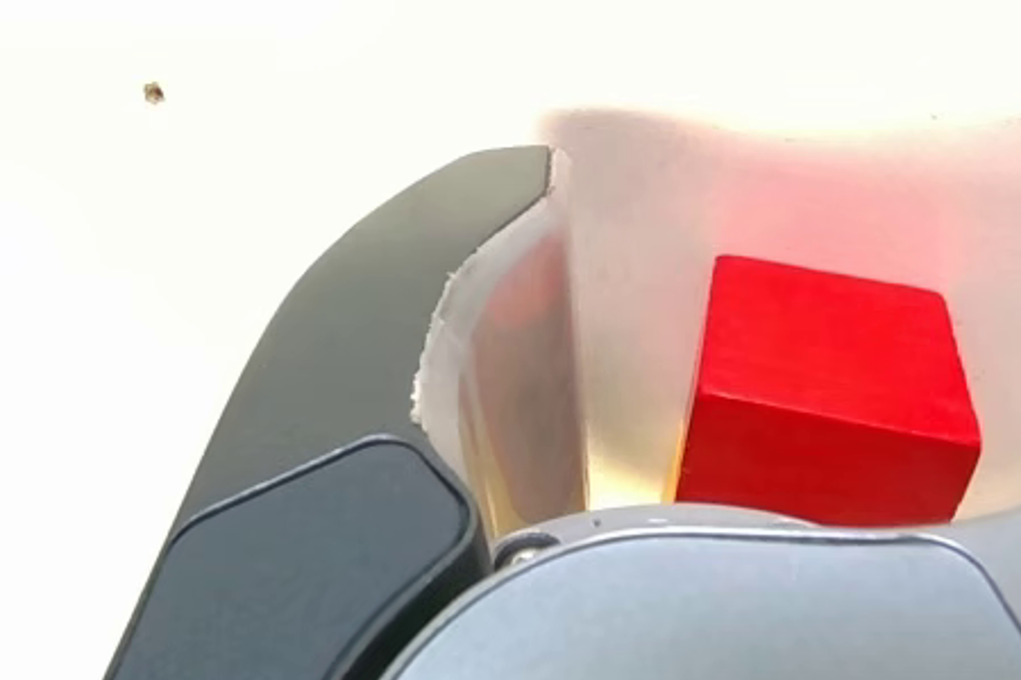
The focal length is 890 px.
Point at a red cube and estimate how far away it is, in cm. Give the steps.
Pixel: (831, 418)
Edges: (697, 376), (976, 425)
Size in pixels = √((976 − 697)² + (425 − 376)²) = 283 px
Physical size ≈ 4.0 cm
Distance from the camera = focal length × physical size / size in pixels = 890 × 4.0 / 283 = 12.6 cm
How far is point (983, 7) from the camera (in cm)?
12.9
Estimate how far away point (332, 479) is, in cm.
7.1
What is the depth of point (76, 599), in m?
0.27
